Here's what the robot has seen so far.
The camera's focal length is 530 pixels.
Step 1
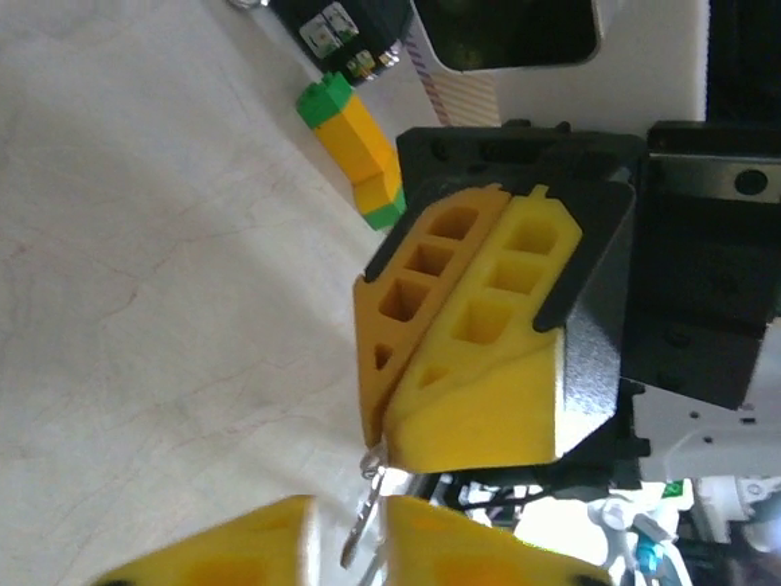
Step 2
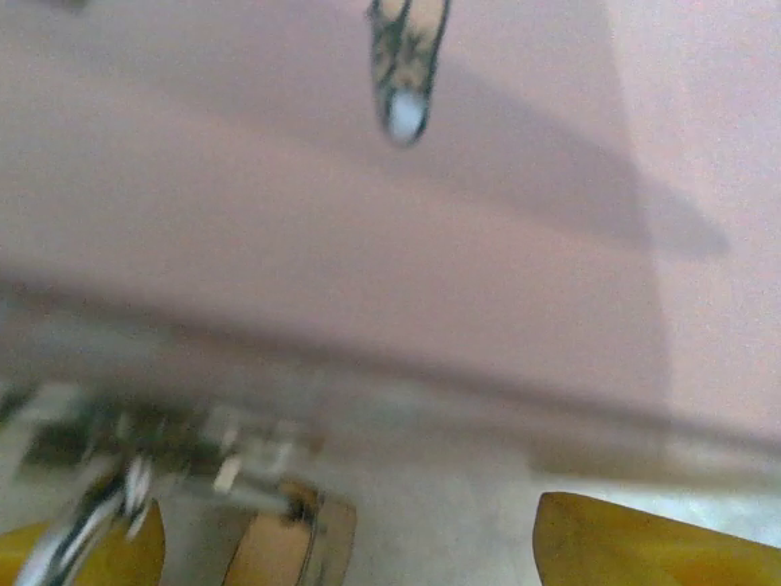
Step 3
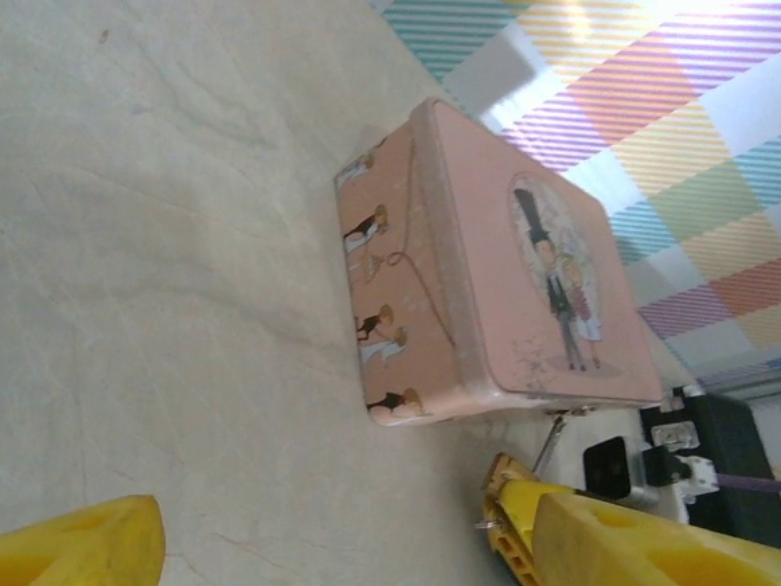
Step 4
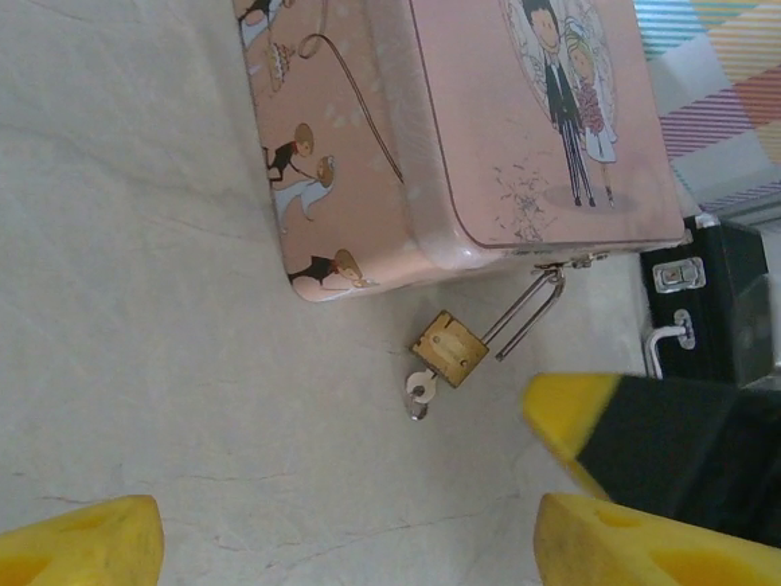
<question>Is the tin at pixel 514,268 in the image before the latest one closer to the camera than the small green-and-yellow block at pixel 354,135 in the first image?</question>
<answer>yes</answer>
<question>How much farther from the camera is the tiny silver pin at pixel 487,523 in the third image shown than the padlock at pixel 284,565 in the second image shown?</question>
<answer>23 cm</answer>
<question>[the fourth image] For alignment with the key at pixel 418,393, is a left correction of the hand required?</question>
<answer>no</answer>
